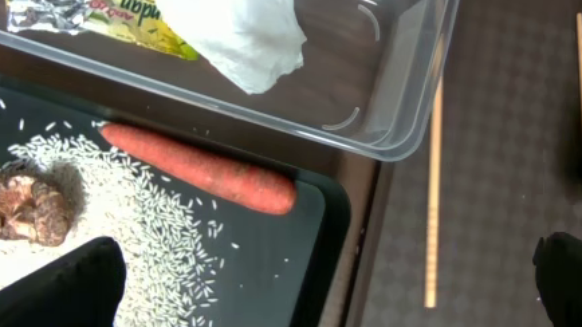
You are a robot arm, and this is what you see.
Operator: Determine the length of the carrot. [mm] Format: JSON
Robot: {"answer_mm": 130}
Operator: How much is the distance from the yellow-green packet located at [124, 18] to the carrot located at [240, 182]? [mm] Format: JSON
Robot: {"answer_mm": 134}
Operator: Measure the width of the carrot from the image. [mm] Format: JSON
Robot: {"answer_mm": 23}
